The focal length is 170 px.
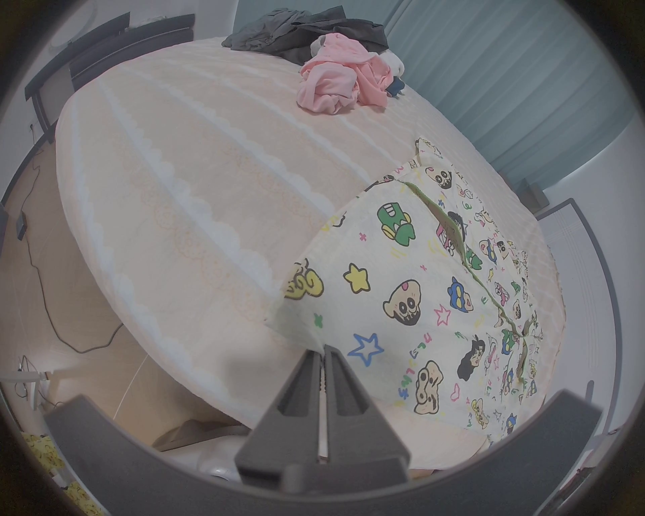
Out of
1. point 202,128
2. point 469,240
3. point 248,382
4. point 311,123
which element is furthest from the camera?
point 469,240

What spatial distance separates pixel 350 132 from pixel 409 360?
0.272m

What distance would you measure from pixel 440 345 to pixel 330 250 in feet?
0.456

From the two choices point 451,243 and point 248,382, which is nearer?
point 248,382

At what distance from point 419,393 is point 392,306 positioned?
0.075m

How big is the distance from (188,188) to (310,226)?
10.1 cm

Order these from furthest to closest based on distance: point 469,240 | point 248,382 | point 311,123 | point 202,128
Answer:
point 469,240
point 311,123
point 202,128
point 248,382

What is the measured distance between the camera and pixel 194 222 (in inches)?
4.06

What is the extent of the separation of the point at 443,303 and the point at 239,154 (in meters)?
0.246

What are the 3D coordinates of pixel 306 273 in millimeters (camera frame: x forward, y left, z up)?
(114, 10, -10)

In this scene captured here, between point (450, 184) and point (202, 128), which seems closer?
point (202, 128)

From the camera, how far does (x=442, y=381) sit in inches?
4.82

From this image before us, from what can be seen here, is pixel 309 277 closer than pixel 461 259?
Yes

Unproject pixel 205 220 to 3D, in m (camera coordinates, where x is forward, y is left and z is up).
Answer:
(0.106, 0.081, 0.026)

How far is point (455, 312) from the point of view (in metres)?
0.156

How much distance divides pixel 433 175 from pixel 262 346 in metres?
0.270

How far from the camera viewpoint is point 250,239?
114 millimetres

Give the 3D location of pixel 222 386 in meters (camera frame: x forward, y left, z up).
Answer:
(0.084, 0.062, -0.080)

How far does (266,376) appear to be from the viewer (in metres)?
0.092

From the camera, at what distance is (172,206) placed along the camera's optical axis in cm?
10.0

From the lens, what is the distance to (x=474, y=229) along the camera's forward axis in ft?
0.799

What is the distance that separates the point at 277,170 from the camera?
0.142 m

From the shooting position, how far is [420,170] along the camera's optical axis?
20.2 cm
